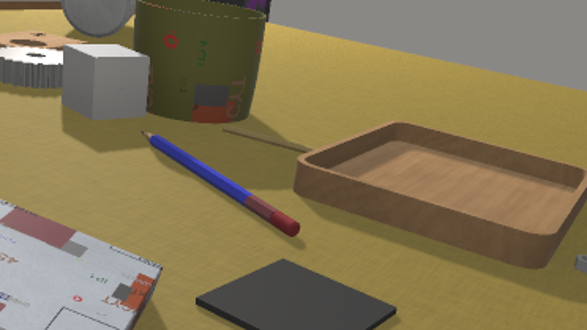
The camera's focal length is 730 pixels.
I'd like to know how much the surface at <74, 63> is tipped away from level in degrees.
approximately 90 degrees

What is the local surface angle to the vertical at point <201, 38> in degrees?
approximately 1 degree

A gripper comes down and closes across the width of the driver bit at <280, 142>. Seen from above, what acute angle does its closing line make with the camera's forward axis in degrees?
approximately 24 degrees

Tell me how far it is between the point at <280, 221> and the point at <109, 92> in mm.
approximately 181 mm

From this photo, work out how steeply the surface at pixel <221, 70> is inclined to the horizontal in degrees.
approximately 88 degrees

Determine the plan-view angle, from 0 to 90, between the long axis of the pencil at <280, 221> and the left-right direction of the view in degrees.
approximately 53 degrees

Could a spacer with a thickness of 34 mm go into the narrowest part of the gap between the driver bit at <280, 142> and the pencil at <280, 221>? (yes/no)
yes

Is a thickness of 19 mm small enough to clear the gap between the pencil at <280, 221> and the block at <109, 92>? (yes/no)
yes

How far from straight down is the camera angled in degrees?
approximately 73 degrees

